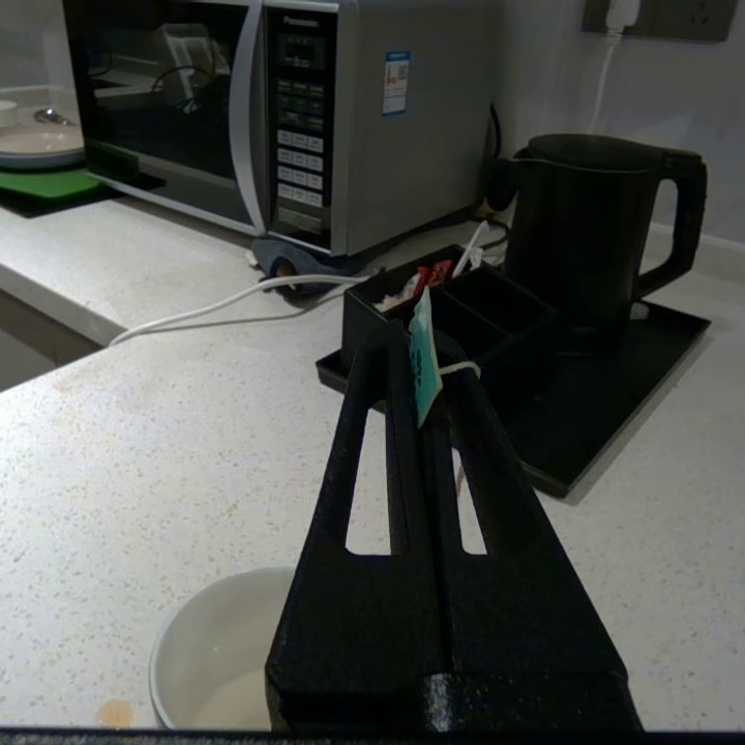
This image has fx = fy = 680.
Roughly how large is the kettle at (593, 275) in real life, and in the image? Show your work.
Real span ≈ 19.6 cm
Edge pixels: (591, 351), (599, 136)
Span in the image = √((599 - 591)² + (351 - 136)²) = 215 px
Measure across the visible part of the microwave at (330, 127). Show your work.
Real span ≈ 55.2 cm
Edge pixels: (83, 127), (486, 127)
Span in the image = 486 - 83 = 403 px
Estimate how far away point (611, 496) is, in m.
0.48
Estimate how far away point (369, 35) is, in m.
0.66
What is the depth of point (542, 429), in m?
0.54
